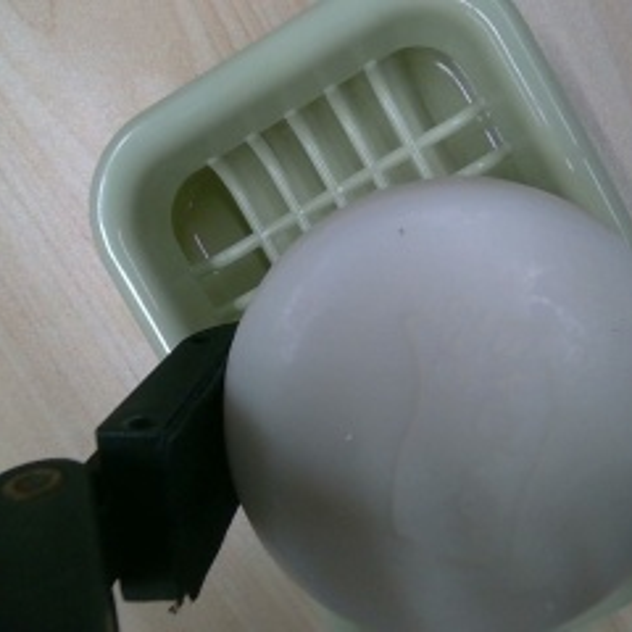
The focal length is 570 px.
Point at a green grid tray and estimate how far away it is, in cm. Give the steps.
Pixel: (146, 169)
Edges: (94, 206), (569, 111)
Apparent span = sqrt((569 - 94)**2 + (206 - 111)**2) = 484 px
Real span ~ 8.3 cm
Distance = focal length * real span / apparent span = 570 * 8.3 / 484 = 9.8 cm
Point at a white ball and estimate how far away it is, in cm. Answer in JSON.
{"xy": [459, 406], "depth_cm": 6.8}
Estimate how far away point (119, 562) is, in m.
0.069
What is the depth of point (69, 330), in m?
0.138
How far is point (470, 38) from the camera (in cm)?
9.5
